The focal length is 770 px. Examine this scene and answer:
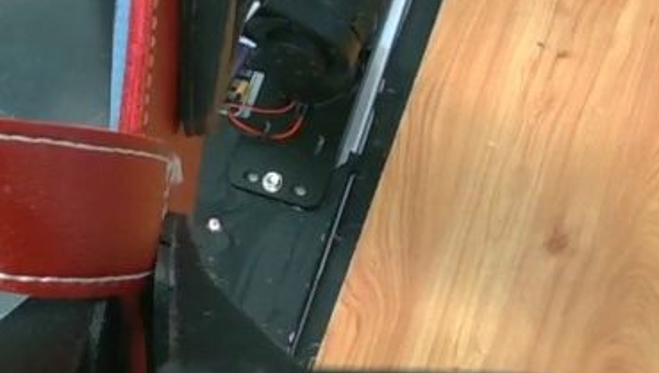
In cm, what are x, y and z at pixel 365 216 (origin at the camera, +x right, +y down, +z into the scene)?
(2.2, 2.0, 54.1)

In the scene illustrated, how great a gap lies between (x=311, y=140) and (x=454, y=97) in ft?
0.334

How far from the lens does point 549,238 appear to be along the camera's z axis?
20.35 inches

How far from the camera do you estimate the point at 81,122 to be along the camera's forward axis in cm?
57.6

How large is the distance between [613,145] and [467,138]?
0.088 m

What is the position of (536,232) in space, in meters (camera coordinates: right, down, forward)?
(0.126, 0.028, 0.519)

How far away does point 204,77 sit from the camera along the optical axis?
13.8 centimetres

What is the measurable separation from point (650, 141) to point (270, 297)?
260 mm

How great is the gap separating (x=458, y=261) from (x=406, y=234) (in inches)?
1.41

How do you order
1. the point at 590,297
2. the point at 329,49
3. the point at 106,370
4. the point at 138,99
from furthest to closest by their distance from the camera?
1. the point at 590,297
2. the point at 329,49
3. the point at 138,99
4. the point at 106,370

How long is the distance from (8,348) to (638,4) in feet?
1.820

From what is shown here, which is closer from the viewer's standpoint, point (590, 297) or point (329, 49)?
point (329, 49)

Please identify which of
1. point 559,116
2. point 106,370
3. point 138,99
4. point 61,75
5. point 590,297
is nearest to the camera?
point 106,370

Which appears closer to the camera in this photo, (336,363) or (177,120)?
(177,120)

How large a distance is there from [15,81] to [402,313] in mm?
354

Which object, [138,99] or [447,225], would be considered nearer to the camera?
[138,99]

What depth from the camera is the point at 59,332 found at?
0.085 m

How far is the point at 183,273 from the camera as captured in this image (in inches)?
4.23

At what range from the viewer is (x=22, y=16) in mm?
614

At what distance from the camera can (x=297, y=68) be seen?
459mm

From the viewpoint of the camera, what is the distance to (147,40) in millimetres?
117

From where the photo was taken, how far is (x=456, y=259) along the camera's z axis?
0.518m

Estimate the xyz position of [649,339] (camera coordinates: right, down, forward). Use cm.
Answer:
(18.0, 8.7, 49.3)
